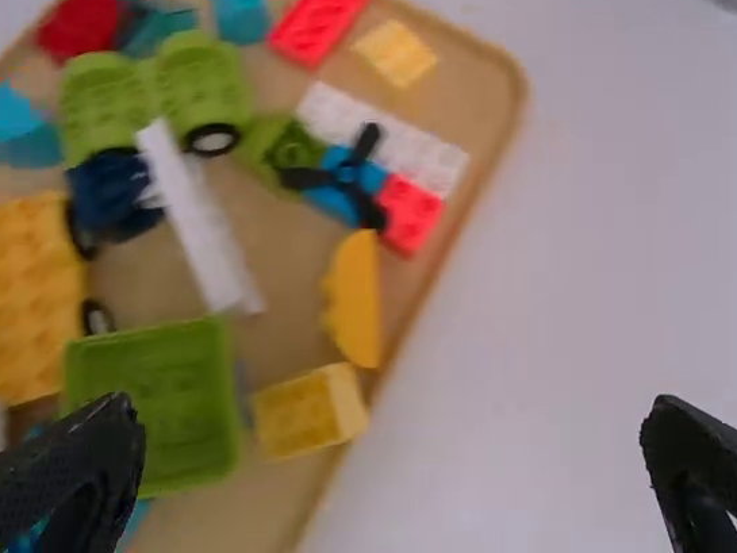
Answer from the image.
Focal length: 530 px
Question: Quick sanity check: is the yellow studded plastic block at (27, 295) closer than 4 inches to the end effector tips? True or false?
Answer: False

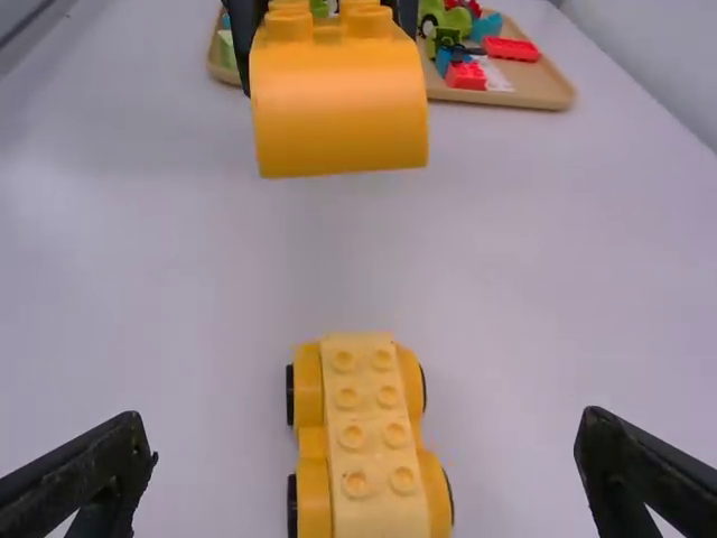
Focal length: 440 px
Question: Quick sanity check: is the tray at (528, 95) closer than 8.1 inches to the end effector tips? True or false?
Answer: False

